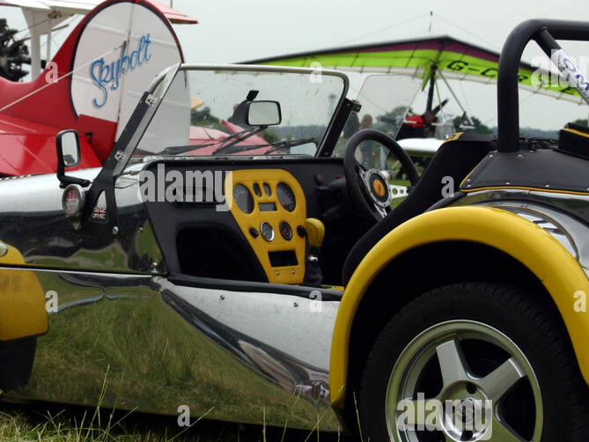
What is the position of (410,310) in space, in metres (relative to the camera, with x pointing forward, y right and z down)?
(3.24, 0.33, 0.26)

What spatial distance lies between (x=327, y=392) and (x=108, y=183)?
123cm

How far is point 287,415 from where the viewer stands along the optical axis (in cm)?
361

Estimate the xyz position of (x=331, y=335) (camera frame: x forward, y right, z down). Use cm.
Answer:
(355, 12, 36)

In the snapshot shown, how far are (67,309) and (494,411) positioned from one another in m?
1.76

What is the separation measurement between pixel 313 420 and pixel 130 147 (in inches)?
52.5

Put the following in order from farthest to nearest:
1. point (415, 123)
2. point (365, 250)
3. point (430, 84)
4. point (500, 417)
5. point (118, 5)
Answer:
point (430, 84), point (118, 5), point (415, 123), point (365, 250), point (500, 417)

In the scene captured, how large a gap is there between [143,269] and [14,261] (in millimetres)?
613

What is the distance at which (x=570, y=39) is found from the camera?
3.67m

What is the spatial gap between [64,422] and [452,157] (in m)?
1.90

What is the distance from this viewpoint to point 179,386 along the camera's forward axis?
12.7 ft

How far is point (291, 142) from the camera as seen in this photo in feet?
15.9

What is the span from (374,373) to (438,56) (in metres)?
19.9

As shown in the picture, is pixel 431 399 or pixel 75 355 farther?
pixel 75 355

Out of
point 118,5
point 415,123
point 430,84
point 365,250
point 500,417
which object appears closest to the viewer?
point 500,417

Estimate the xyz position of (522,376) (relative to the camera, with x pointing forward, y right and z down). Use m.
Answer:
(3.04, 0.61, 0.42)

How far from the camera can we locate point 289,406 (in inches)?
142

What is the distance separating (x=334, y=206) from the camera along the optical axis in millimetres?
4664

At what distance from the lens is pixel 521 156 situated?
3319 millimetres

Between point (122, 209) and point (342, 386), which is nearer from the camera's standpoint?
point (342, 386)

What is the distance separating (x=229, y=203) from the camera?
427 centimetres

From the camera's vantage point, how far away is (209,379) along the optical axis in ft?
12.4
